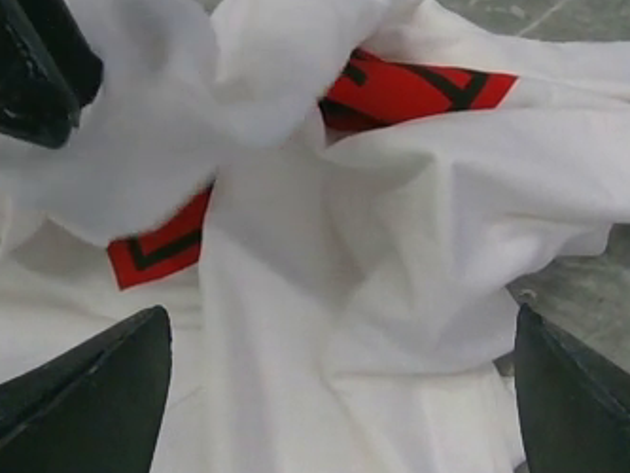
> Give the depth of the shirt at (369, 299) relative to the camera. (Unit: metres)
0.31
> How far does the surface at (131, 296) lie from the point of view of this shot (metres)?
0.37
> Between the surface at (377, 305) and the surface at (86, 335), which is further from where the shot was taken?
surface at (86, 335)
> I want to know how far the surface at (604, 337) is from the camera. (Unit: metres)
0.33
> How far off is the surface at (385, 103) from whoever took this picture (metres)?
0.34
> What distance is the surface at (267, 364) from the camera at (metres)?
0.33
